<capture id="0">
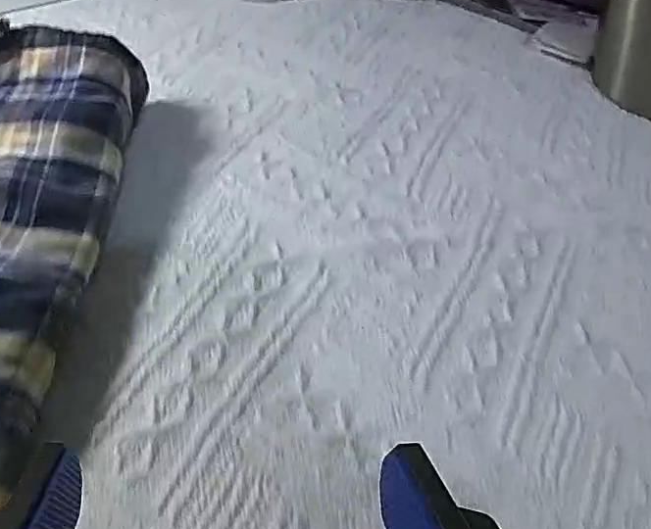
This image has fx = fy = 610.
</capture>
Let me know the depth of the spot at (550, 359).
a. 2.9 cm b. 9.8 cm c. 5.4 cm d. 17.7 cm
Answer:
d
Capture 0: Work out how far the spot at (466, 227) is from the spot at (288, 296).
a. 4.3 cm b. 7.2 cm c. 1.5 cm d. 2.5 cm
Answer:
b
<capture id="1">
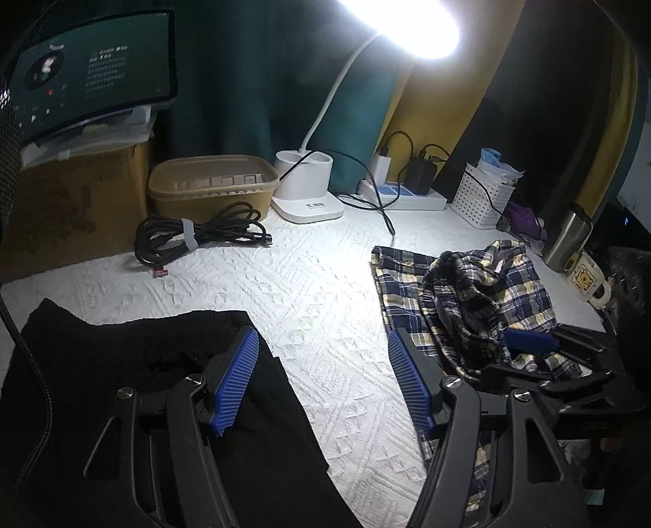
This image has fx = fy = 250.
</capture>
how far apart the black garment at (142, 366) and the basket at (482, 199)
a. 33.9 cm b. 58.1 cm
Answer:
b
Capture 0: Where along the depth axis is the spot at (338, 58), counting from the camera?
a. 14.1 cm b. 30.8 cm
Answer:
b
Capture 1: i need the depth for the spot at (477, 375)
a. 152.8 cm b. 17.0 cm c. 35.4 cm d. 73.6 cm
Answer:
b
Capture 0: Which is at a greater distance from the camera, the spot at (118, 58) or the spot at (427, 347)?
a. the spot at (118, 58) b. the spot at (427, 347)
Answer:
a
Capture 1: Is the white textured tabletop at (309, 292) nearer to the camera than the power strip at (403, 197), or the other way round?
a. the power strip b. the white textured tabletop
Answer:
b
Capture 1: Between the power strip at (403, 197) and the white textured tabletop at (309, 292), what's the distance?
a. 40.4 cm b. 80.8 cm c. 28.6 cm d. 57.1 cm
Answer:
c
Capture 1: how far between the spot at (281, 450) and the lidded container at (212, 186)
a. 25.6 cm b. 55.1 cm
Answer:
a
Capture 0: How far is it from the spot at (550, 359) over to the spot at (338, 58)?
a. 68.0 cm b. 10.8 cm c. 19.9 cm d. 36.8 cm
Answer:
c
